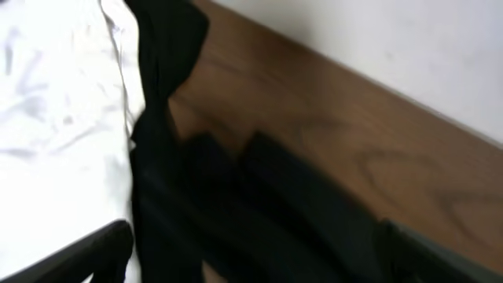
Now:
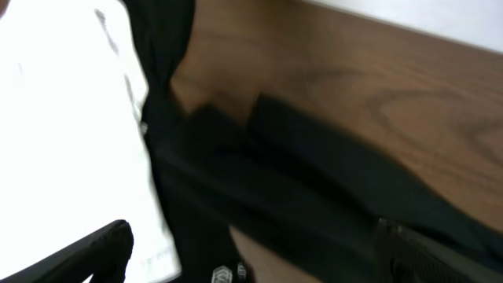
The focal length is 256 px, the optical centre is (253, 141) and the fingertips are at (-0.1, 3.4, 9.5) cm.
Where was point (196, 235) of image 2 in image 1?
[166, 269]
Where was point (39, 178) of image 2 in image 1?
out of view
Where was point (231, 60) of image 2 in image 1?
[233, 93]
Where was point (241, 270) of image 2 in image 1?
out of view
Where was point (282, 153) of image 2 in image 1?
[269, 194]
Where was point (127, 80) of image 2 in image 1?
[124, 92]
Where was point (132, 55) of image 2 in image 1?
[134, 68]
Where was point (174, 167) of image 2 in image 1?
[156, 192]
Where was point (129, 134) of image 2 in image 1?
[115, 147]
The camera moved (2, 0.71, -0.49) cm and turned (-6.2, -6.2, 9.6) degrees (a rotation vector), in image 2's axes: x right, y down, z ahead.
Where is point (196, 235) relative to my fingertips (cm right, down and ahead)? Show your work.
Match in image 1: (166, 269)
Lens distortion: small
Without the rotation = (166, 269) rotated by (6.2, 6.2, -9.6) degrees = (218, 243)
Disparity in x = 218 - 196 = 22 px
Pixels from centre = 218 - 253 = -35 px
Depth = (focal length × move right - pixels from centre × move ahead) / disparity = (256 × 2 - (-35) × (-0.49)) / 22 = (512 - 17.15) / 22 = 494.85 / 22 = 22.5 cm
Right of the camera = (x - centre x) × depth / focal length = (196 - 253) × 22.5 / 256 = -5.0 cm
Down from the camera = (y - centre y) × depth / focal length = (235 - 141) × 22.5 / 256 = 8.3 cm
From the fingertips = (right, down, depth) - fingertips = (-5.0, 8.3, 22.5) - (-0.1, 3.4, 9.5) = (-4.9, 4.9, 13.0) cm
If I closed now, would that point be between the fingertips? no
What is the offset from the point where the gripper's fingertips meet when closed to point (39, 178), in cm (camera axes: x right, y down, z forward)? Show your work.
Match in image 1: out of view, so can't triangulate
Depth ≈ 21.3 cm
Right of the camera ≈ -18.1 cm
Down from the camera ≈ 3.1 cm
From the fingertips = (right, down, depth) - fingertips = (-18.1, 3.1, 21.3) - (-0.1, 3.4, 9.5) = (-18.0, -0.3, 11.8) cm
If I closed now, would that point be between the fingertips? no
